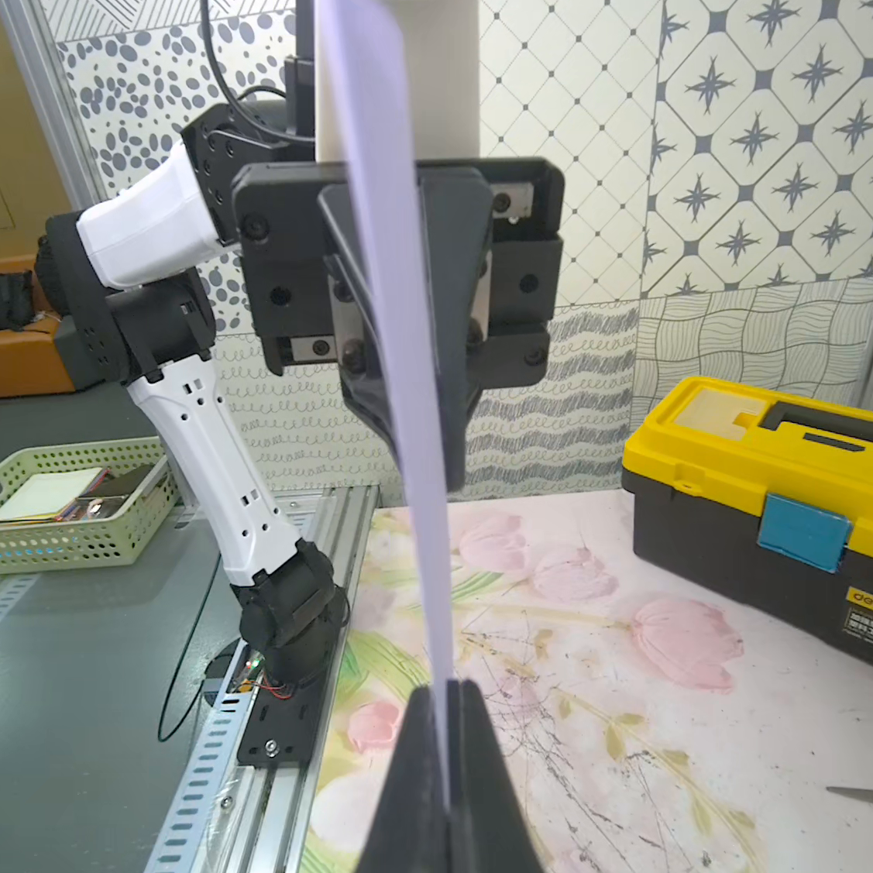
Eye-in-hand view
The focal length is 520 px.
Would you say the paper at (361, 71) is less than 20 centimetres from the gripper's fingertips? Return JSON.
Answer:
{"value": true}
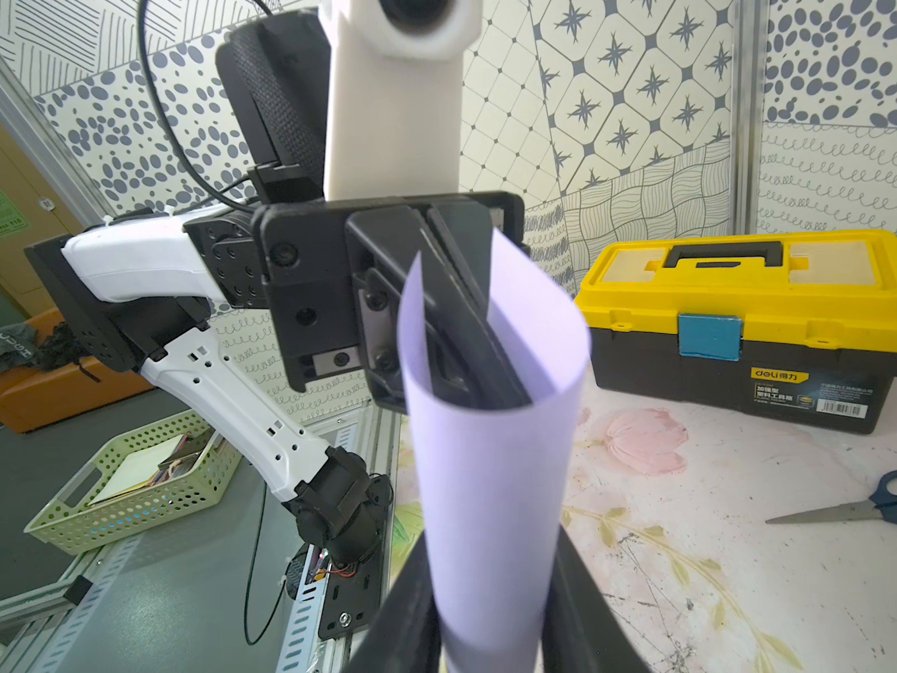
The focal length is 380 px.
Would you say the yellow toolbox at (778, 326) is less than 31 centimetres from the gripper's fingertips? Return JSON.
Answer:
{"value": false}
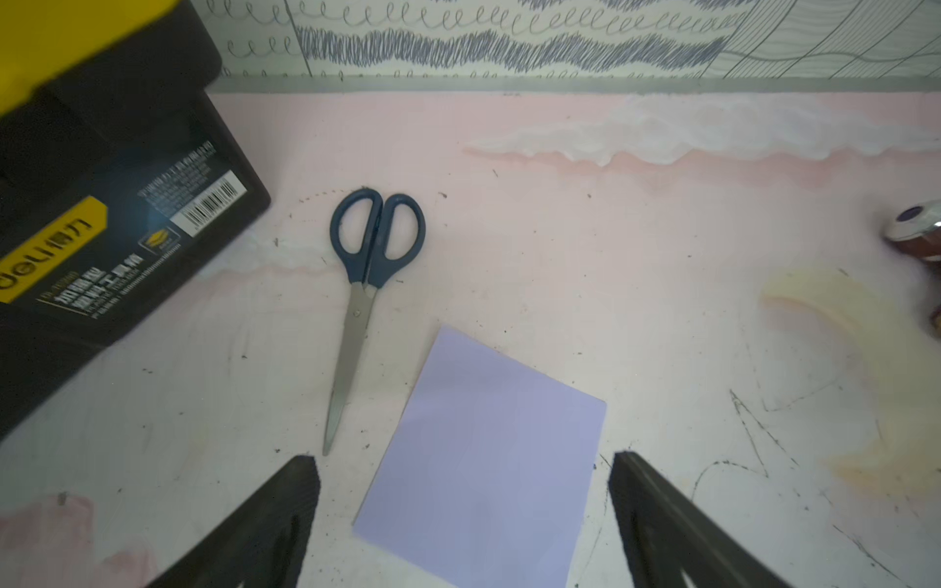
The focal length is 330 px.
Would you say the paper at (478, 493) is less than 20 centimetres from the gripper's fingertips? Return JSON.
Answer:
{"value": true}
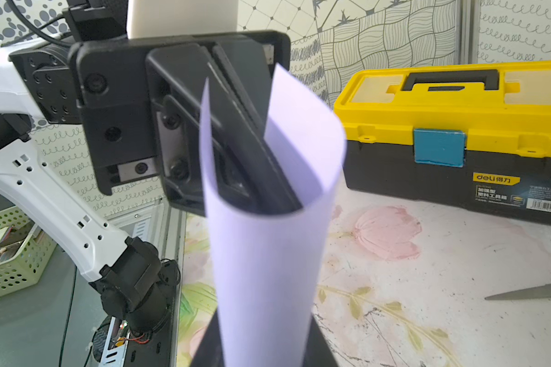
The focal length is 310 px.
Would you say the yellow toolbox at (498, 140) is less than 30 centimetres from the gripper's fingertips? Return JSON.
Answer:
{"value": false}
